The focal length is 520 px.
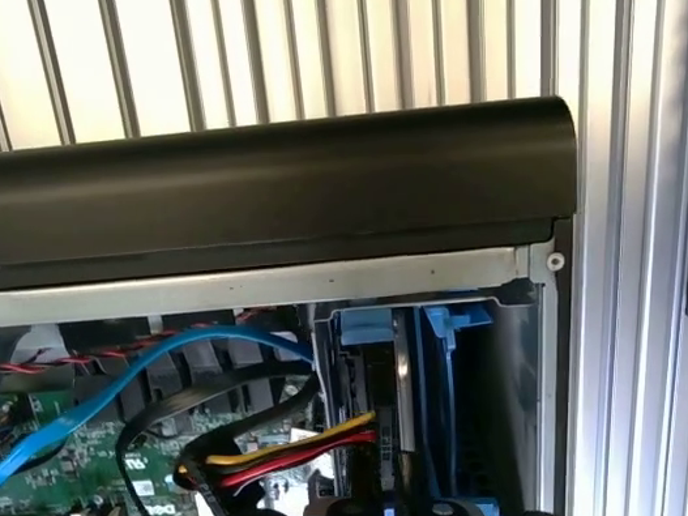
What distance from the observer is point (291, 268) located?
142 millimetres

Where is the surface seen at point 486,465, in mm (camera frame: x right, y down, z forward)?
(57, 83, 202)

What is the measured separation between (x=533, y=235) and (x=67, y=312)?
13.3cm

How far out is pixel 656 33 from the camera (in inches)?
11.12

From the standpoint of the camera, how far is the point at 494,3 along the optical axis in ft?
0.922

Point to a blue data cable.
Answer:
[114, 384]

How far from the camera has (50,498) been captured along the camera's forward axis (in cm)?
34.0

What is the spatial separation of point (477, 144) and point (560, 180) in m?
0.024

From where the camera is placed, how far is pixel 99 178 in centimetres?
13.8

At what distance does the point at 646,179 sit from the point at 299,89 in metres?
0.210

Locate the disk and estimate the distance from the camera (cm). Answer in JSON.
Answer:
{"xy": [367, 328], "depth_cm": 15.7}

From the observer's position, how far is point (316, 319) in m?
0.160

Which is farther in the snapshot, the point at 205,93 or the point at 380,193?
the point at 205,93

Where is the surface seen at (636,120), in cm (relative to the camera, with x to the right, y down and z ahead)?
(16.8, -7.8, 29.4)

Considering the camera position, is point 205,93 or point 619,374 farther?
point 619,374

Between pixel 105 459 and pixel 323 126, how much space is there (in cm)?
29.7

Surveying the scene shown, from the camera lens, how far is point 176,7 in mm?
285

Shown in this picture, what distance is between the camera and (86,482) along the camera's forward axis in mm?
336

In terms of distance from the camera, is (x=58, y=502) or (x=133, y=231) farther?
(x=58, y=502)
